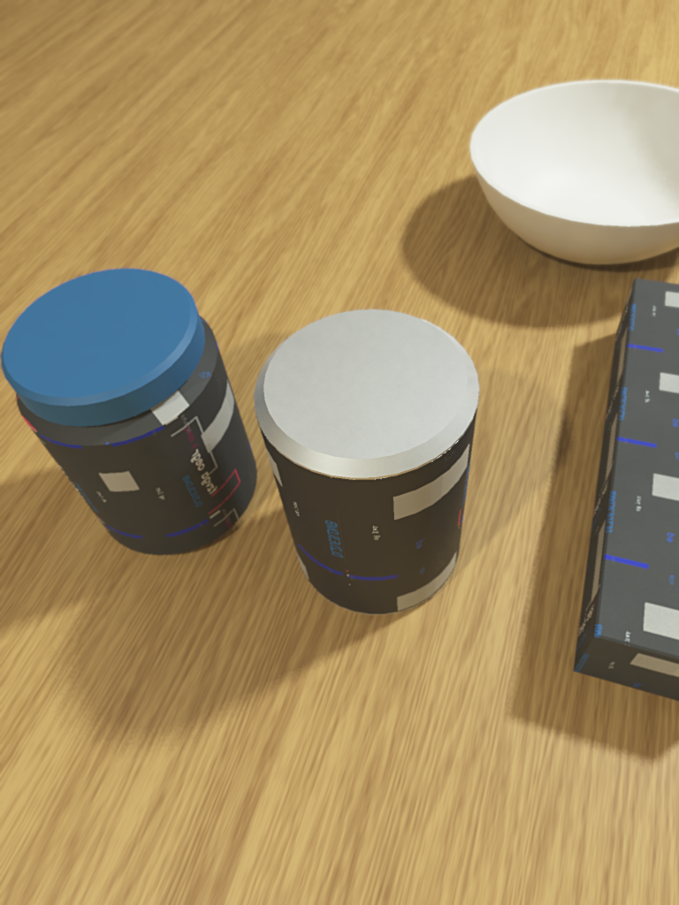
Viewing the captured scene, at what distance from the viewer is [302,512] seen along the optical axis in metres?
0.222

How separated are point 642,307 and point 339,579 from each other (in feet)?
0.673

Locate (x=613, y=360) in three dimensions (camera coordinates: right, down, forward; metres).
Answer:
(0.148, -0.050, 0.348)

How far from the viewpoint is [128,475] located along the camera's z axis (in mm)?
245

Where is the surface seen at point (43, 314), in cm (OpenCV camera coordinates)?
(-11.2, -5.3, 24.5)

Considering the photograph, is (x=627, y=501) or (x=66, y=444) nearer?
(x=66, y=444)

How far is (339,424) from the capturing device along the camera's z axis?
19.8 cm

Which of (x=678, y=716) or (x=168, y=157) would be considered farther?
(x=168, y=157)

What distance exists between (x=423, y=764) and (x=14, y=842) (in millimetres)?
152

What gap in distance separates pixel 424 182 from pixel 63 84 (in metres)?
0.404

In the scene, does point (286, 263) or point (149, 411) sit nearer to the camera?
point (149, 411)

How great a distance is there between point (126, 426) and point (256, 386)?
0.052m

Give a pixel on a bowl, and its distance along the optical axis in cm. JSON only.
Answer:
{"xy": [585, 169], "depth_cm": 44.4}

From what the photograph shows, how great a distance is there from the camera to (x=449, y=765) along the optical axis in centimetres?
23.8

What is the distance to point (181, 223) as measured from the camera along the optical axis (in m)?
0.468

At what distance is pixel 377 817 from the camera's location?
0.755 feet

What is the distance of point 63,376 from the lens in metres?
0.223

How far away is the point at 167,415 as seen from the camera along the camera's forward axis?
0.233m
